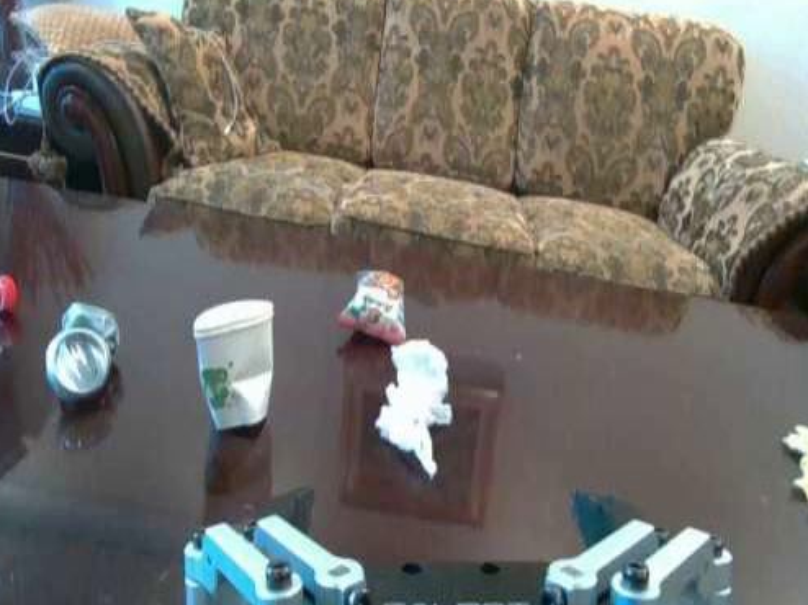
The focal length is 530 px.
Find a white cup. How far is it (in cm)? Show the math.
Position in the image: (233, 331)
Edges: (198, 364), (272, 364)
Span in the image = 272 − 198 = 74 px
True span ≈ 6.7 cm
Distance = focal length × true span ÷ span in the image = 530 × 6.7 ÷ 74 = 48.0 cm
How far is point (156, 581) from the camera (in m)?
0.36
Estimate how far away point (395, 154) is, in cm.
191.1
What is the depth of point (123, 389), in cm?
53.3
